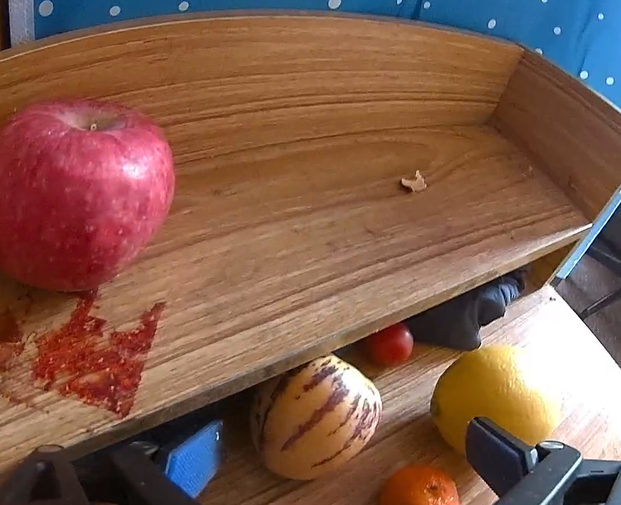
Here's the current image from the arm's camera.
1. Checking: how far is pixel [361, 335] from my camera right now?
0.152 m.
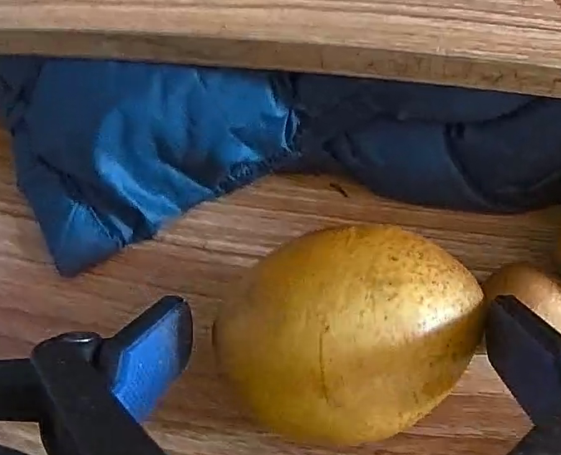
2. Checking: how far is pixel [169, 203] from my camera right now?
0.204 m.
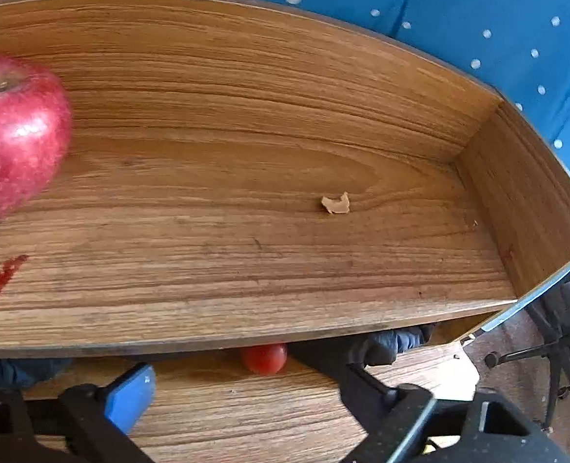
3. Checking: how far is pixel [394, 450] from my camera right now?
0.065 m.
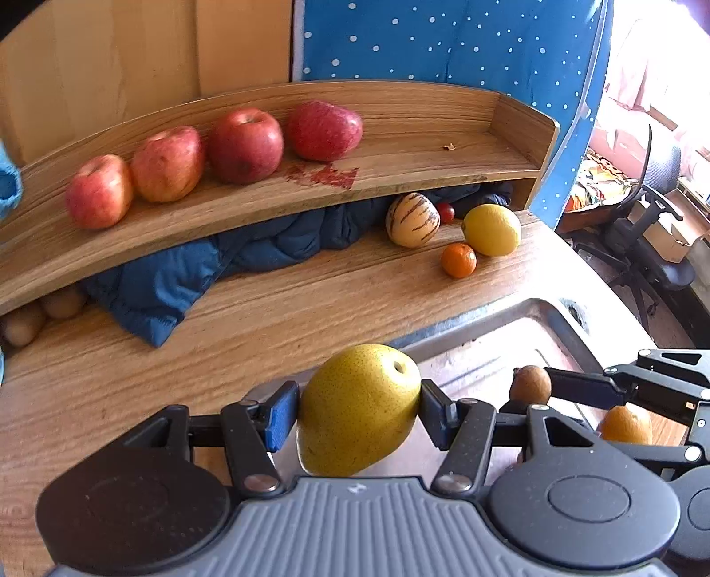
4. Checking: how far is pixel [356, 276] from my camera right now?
0.294 m.
